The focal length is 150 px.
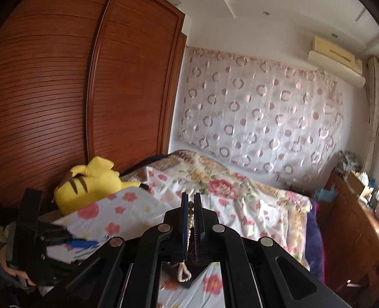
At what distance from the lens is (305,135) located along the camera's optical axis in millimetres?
1526

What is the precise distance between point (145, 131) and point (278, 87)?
1639 millimetres

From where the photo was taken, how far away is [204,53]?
189.4 cm

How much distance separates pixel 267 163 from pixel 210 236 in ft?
6.83

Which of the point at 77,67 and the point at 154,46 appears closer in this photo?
the point at 77,67

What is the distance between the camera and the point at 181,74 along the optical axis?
2.14 metres

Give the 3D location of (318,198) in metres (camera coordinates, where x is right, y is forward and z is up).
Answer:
(1.415, 1.196, -0.468)

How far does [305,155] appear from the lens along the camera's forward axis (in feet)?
5.13

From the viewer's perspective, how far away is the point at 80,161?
0.79 m

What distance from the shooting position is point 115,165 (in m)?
1.03

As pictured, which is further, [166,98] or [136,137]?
[166,98]

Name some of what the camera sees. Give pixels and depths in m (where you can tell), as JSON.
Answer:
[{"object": "pearl necklace", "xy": [189, 222]}, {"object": "wooden wardrobe", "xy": [66, 103], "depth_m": 0.599}]

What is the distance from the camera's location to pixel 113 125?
91.7 cm

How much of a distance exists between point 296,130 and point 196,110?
142.3 centimetres

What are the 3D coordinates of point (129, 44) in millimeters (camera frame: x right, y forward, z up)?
(-385, 752, 711)

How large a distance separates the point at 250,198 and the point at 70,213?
3.763 feet

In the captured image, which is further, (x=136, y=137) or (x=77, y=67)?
(x=136, y=137)

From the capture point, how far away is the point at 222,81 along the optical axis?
1897 millimetres
